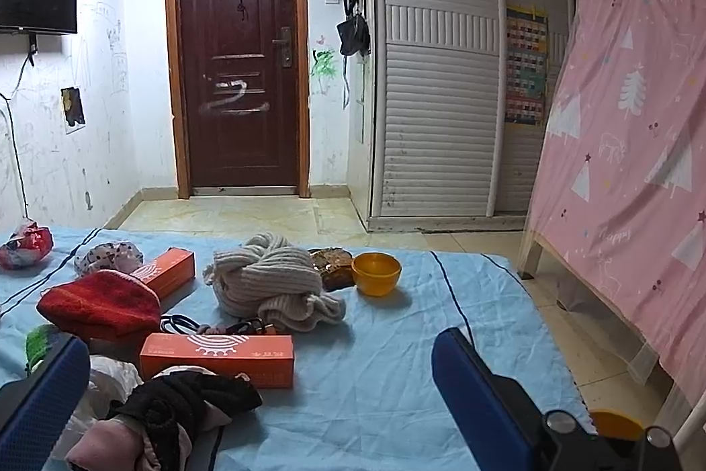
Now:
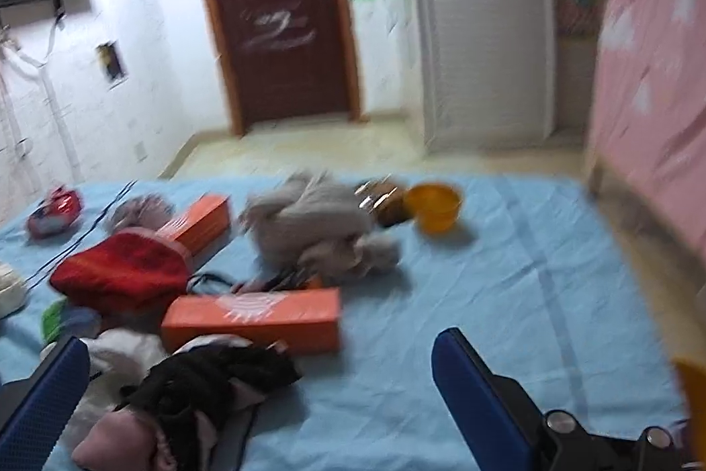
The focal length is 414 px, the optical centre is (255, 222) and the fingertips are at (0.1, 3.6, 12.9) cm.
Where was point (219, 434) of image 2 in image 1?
[192, 447]
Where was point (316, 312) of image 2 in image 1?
[274, 353]
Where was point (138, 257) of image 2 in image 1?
[116, 294]
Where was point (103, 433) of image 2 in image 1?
[96, 437]
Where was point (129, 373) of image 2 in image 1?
[111, 393]
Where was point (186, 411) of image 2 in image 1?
[170, 422]
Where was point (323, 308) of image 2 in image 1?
[280, 349]
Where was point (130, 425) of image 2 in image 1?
[120, 431]
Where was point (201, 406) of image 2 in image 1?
[181, 421]
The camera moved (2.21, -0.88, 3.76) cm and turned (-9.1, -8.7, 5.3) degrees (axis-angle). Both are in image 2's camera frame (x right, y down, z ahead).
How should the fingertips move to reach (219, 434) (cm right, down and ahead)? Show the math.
Match in image 1: (192, 447)
Lens distortion: too large to triangulate
Depth ≈ 15.8 cm
Right of the camera ≈ -1.5 cm
Down from the camera ≈ 9.0 cm
From the fingertips = (right, down, depth) − fingertips = (-1.5, 9.0, 15.8) − (0.1, 3.6, 12.9) = (-1.6, 5.4, 2.9) cm
Between the fingers? no
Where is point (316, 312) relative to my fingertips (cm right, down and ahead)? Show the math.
Match in image 1: (274, 353)
Lens distortion: too large to triangulate
Depth ≈ 19.8 cm
Right of the camera = (x − centre x) × depth ÷ focal length = (316 − 255) × 19.8 ÷ 414 = 2.9 cm
Down from the camera = (y − centre y) × depth ÷ focal length = (312 − 222) × 19.8 ÷ 414 = 4.3 cm
From the fingertips = (right, down, depth) − fingertips = (2.9, 4.3, 19.8) − (0.1, 3.6, 12.9) = (2.8, 0.7, 6.9) cm
Between the fingers? no
